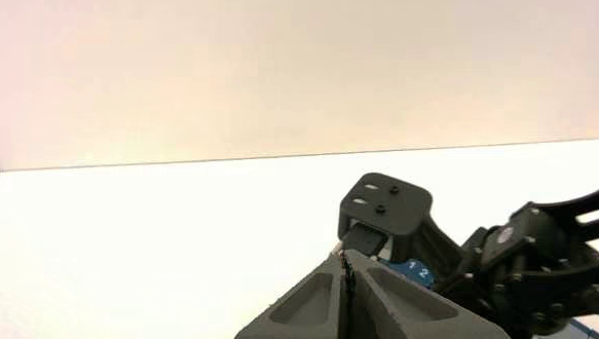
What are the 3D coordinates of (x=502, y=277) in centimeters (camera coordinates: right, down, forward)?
(10.3, 5.5, 21.9)

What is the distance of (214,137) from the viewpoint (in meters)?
0.66

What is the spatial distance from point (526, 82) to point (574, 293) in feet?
1.84

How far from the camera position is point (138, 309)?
513 millimetres

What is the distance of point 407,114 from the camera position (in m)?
0.69

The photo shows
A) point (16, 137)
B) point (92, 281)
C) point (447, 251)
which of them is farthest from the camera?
point (16, 137)

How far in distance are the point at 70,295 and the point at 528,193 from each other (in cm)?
65.5

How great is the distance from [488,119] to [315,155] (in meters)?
0.29

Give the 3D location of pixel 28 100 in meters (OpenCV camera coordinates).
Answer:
(-0.348, -0.089, 0.585)

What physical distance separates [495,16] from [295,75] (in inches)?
10.95

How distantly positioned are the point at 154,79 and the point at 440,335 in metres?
0.57

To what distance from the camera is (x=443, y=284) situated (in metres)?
0.25

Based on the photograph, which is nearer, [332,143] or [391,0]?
[391,0]

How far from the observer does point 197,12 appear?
538 mm

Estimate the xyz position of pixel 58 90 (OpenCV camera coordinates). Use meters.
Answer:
(-0.307, -0.100, 0.582)

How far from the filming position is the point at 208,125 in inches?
25.55

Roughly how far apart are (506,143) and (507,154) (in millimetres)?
28

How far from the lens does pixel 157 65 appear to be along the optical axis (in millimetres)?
576

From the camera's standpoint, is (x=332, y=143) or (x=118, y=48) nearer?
(x=118, y=48)

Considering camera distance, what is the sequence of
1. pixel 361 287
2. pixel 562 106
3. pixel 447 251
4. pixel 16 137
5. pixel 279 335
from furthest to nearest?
pixel 562 106 → pixel 16 137 → pixel 447 251 → pixel 361 287 → pixel 279 335

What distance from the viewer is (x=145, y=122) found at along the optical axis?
0.63 metres

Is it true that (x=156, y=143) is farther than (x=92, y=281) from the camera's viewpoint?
Yes

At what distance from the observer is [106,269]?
21.60 inches
